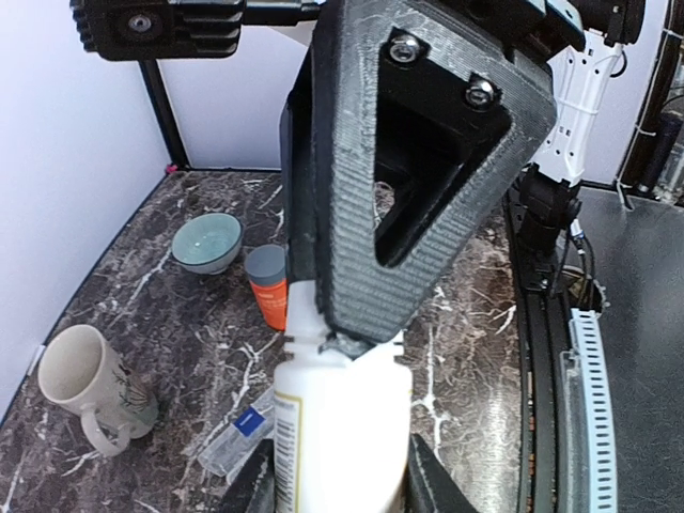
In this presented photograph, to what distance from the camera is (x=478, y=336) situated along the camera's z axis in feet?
1.433

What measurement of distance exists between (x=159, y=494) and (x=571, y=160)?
62.4 centimetres

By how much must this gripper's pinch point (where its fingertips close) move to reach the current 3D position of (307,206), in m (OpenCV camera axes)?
(-0.009, -0.068, 0.007)

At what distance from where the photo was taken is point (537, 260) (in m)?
0.496

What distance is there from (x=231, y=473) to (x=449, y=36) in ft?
1.321

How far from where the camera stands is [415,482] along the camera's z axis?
7.1 centimetres

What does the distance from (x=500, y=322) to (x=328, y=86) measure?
45.3cm

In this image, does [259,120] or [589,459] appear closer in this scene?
[589,459]

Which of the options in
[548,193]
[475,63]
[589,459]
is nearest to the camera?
[475,63]

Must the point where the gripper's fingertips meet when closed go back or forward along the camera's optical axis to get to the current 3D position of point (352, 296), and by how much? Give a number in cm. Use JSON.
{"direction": "back", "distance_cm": 2.2}

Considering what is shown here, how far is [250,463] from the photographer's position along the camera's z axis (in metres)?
0.076

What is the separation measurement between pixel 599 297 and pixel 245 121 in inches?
29.37

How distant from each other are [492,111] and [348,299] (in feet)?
0.185

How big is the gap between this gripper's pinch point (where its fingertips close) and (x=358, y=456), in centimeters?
2.7

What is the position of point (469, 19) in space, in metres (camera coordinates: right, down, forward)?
(0.033, -0.058, 0.072)

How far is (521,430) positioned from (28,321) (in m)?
0.738

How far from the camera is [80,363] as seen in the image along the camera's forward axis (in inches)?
13.15

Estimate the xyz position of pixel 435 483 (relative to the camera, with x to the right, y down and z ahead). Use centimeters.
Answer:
(2.2, 4.8, 6.7)

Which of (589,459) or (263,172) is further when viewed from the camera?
(263,172)

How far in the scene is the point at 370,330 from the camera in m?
0.071

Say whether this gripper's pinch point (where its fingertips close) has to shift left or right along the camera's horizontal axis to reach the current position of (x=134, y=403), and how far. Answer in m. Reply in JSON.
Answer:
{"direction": "left", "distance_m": 0.221}

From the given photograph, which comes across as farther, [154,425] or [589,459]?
[154,425]

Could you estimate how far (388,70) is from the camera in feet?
0.251

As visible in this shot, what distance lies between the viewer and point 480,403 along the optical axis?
0.375m

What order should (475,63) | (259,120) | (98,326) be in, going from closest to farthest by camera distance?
(475,63)
(98,326)
(259,120)

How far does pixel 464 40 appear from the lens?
7.1 cm

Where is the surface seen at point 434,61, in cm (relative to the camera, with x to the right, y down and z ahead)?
(2.2, -4.3, 7.0)
